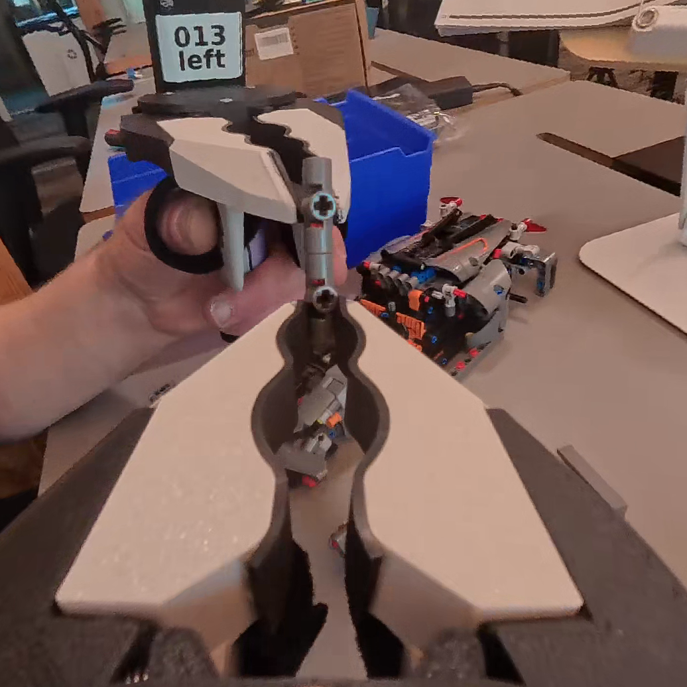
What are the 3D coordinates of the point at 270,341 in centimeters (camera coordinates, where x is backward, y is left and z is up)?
(-11.1, 1.6, 0.0)

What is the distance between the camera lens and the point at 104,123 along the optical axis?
44.98 inches

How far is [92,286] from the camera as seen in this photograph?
12.22 inches

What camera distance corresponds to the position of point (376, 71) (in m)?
1.074

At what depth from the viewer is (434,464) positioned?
8.3cm

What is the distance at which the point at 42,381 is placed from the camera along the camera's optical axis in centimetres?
35.2

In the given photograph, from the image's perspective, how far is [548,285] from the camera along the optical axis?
16.66 inches

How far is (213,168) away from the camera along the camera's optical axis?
16.9 centimetres

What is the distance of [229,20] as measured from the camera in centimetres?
25.1

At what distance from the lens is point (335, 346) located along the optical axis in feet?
0.448
